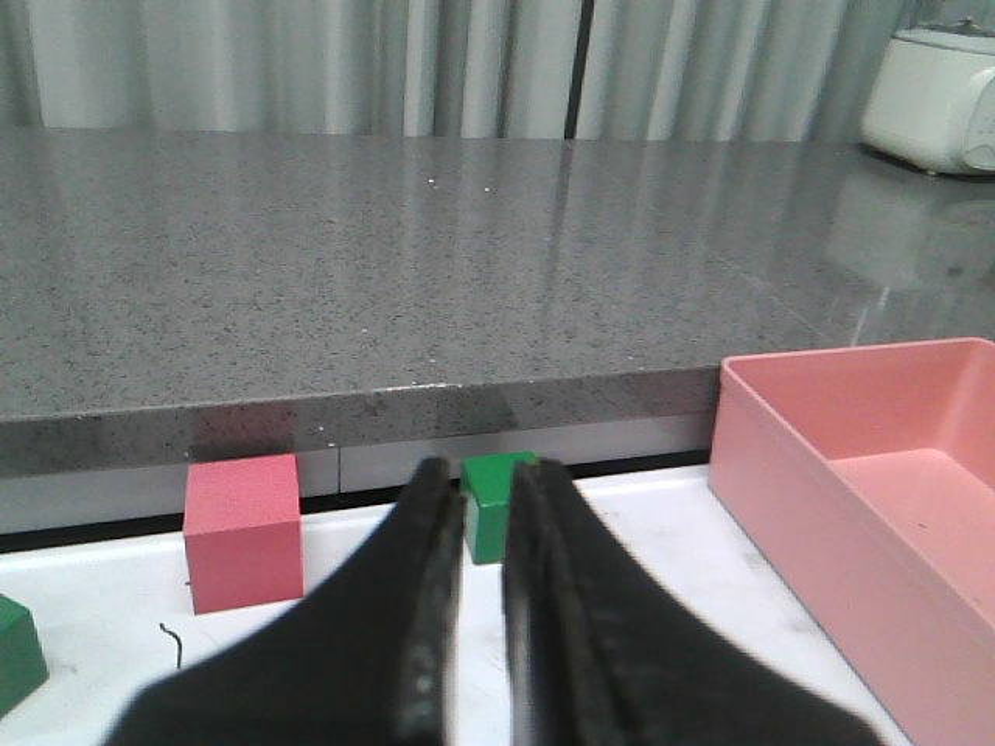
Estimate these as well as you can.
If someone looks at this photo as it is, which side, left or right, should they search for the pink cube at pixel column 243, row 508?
left
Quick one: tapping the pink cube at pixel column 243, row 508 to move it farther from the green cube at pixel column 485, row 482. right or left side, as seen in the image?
right
